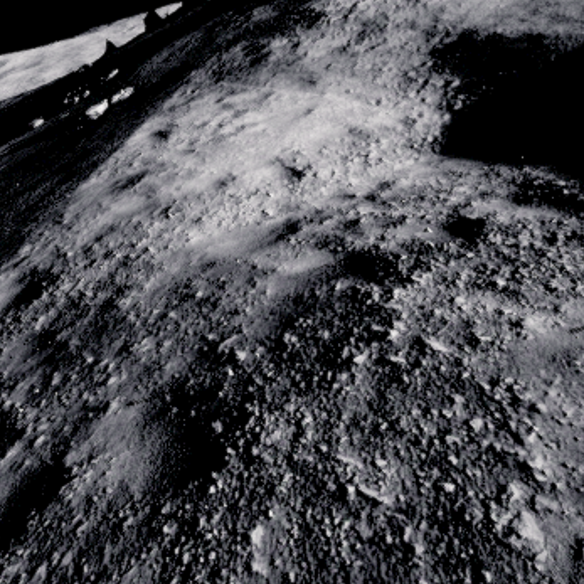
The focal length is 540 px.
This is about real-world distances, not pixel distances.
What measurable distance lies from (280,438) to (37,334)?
3.48m

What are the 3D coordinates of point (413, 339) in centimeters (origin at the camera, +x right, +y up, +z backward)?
(72, -28, -337)

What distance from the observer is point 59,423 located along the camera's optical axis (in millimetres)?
3694

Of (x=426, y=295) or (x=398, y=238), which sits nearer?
(x=426, y=295)

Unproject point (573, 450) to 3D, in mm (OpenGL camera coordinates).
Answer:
(1158, -655, -2371)

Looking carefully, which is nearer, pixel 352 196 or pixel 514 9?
pixel 352 196

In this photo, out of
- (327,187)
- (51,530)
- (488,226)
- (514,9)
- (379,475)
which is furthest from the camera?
(514,9)

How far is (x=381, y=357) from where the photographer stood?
3.29 metres

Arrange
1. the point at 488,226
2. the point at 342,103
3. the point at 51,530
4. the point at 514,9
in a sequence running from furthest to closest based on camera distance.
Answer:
the point at 514,9
the point at 342,103
the point at 488,226
the point at 51,530

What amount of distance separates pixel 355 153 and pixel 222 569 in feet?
24.5

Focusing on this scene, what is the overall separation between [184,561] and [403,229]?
3784 mm

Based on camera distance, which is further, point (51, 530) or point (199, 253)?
point (199, 253)

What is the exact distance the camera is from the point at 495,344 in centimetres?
311

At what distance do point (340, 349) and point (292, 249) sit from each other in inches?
80.1

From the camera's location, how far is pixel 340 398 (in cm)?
307

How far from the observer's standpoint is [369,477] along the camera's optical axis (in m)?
2.53

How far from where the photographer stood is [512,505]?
2.22 m

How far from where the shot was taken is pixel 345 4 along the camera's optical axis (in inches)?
746

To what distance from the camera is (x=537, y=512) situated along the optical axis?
2.17 meters

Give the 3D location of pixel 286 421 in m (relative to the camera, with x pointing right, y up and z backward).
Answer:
(-0.04, -0.72, -3.03)

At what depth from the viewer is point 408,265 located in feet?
14.5

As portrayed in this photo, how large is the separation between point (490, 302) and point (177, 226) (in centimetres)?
437

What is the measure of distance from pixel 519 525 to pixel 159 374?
99.8 inches
